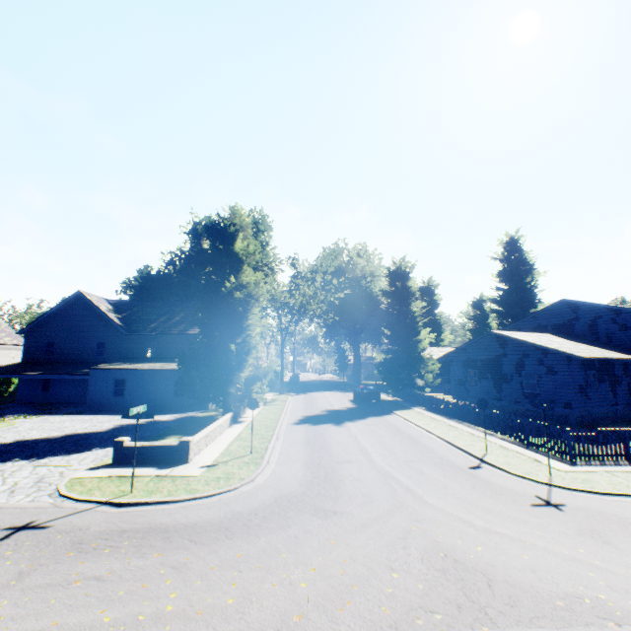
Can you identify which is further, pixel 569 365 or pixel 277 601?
pixel 569 365

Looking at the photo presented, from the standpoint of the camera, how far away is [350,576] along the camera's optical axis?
5844 millimetres

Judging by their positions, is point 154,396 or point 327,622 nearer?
point 327,622

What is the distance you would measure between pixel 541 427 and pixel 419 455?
5934mm

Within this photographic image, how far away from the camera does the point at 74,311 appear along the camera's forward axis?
3259 centimetres

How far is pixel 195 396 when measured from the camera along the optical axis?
21.9 m

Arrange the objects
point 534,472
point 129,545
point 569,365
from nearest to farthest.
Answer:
point 129,545 → point 534,472 → point 569,365

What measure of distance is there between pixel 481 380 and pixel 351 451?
58.4 ft

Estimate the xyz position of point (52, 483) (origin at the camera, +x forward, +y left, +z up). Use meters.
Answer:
(10.16, 8.46, -5.41)

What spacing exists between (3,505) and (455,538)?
1181cm

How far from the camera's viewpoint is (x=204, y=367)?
844 inches

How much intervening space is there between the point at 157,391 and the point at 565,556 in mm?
27726

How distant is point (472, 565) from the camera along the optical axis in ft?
20.3

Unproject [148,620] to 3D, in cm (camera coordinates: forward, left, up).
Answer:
(481, 255, -465)

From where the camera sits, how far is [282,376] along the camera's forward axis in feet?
130

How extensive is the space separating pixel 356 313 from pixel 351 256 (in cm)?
1276

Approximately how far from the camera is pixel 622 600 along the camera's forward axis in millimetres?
5270

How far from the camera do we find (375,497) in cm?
930

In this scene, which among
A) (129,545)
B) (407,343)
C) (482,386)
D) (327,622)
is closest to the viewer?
(327,622)

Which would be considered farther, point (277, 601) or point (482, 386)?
point (482, 386)

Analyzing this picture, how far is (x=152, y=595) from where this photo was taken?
17.5 ft

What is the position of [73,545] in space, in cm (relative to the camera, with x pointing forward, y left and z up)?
(682, 523, -498)

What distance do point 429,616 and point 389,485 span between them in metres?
5.38
